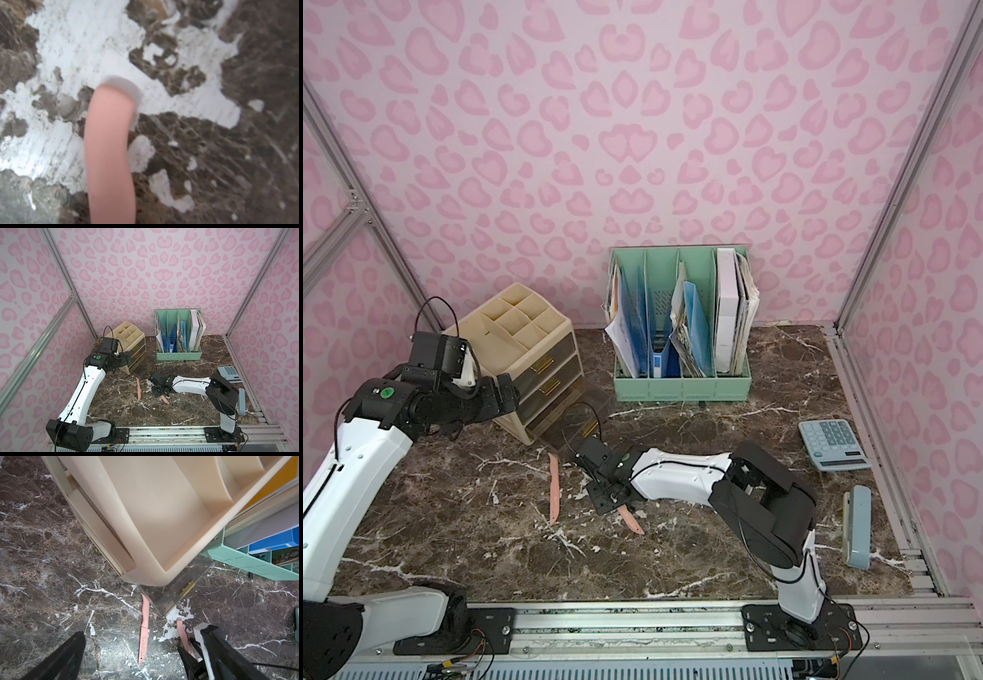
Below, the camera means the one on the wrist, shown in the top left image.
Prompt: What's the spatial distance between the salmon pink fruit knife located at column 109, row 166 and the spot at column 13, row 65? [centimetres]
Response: 5.7cm.

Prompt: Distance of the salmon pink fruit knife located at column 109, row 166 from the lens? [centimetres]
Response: 9.1cm.

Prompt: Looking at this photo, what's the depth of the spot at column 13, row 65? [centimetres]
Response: 8.9cm.

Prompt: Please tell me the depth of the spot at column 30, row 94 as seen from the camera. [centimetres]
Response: 9.0cm.

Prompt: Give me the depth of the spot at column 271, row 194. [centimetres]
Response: 10.6cm.

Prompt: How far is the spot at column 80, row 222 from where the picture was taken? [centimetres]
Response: 9.7cm.

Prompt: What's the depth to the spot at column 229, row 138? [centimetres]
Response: 10.2cm.

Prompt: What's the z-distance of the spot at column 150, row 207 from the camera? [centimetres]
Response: 10.0cm.

